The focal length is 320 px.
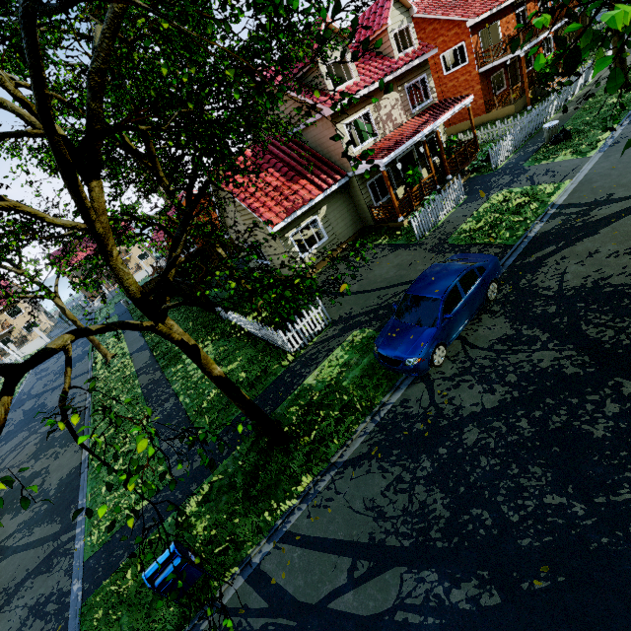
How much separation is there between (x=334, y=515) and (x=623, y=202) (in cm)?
1248

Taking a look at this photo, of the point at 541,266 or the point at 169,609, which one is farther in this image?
the point at 541,266

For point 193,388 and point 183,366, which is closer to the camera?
point 193,388

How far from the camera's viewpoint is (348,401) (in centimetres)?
860

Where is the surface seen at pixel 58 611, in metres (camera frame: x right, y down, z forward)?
(-6.19, 7.14, 7.60)

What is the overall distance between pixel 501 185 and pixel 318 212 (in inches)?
343

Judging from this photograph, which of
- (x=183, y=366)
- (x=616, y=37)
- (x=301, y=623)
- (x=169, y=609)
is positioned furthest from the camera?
(x=616, y=37)

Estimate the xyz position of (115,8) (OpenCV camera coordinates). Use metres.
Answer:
(-2.64, -4.06, 4.17)

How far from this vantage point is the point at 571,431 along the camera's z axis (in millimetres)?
5578

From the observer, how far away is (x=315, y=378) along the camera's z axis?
32.7 feet

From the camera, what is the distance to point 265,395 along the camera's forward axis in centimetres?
1044

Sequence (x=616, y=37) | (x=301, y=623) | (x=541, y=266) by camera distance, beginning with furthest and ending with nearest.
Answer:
(x=616, y=37), (x=541, y=266), (x=301, y=623)

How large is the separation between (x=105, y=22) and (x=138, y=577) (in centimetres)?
1036

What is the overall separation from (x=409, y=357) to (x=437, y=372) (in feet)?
2.96

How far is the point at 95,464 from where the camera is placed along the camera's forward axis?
12000 mm

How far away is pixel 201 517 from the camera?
25.6 feet

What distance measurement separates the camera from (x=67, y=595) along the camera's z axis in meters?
7.85

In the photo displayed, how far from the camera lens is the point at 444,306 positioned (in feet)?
29.0

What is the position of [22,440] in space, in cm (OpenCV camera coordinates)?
(-1673, 712, 1800)

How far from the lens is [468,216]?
1388 cm

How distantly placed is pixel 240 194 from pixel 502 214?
1152cm

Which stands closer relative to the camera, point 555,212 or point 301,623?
point 301,623

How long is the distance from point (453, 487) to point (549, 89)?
31.0 meters
